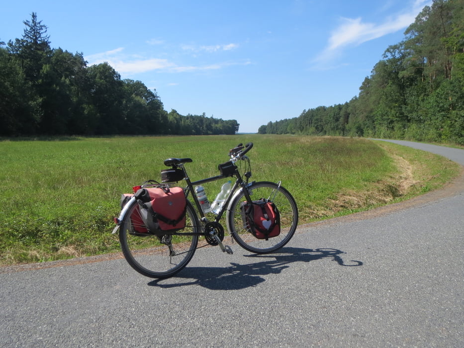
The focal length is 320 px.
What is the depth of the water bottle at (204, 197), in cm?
372.3
